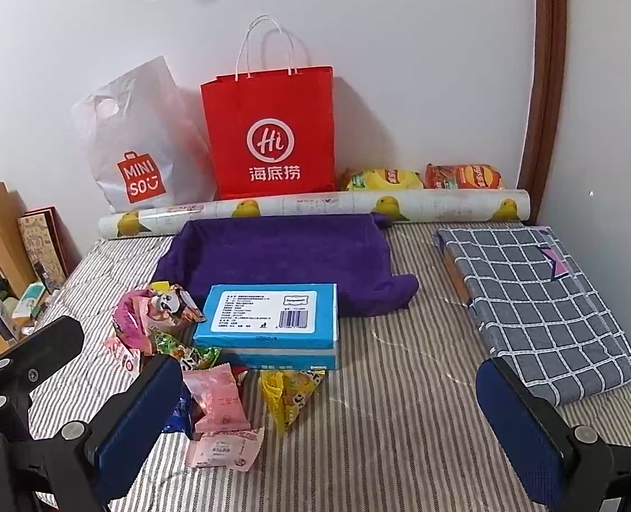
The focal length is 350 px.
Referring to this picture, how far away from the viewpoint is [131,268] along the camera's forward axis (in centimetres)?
56.2

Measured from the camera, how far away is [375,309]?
436mm

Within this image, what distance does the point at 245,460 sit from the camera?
0.908 feet

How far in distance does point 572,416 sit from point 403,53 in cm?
67.8

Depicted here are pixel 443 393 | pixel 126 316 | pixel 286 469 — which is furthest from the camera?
pixel 126 316

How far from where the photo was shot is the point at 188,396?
0.313 meters

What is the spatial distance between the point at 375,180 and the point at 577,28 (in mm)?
568

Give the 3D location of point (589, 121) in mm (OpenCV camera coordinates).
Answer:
(537, -269, 484)

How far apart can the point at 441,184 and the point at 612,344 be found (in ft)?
1.519

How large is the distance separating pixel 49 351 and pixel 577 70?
0.848 metres

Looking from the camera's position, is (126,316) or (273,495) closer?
(273,495)

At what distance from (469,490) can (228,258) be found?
476 millimetres

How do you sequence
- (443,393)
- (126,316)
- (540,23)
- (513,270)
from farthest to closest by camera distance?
(540,23) → (513,270) → (126,316) → (443,393)

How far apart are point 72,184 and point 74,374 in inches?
23.90

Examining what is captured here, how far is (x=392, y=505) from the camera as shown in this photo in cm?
24.6

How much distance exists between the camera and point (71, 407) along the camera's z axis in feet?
1.064

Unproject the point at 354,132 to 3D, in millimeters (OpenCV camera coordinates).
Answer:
(81, -261, 695)

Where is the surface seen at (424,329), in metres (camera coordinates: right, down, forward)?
(0.139, 0.094, 0.418)

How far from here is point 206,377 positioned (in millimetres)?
323

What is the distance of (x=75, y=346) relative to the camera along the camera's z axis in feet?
0.395

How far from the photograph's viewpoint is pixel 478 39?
1.829 feet

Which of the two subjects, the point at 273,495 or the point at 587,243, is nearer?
the point at 273,495

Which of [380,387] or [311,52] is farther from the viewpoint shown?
[311,52]
